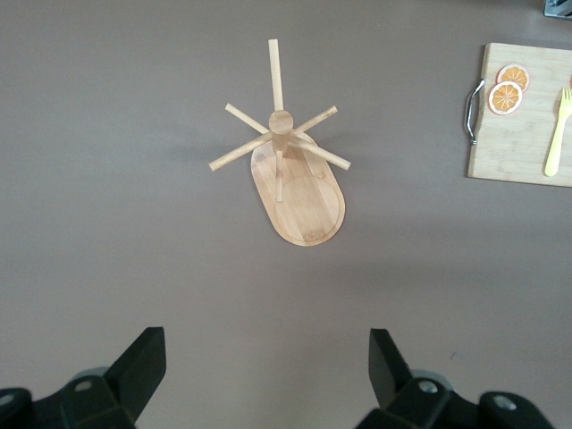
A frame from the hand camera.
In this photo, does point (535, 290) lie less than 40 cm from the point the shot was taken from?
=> No.
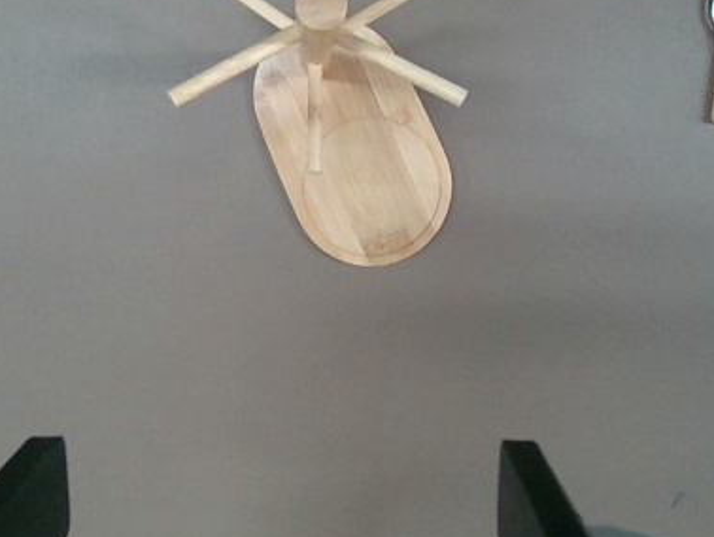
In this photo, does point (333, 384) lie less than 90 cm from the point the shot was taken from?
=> Yes.
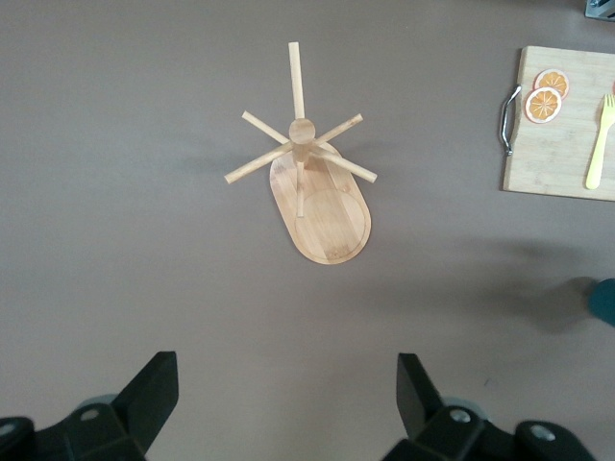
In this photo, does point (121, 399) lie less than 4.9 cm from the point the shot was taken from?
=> No.
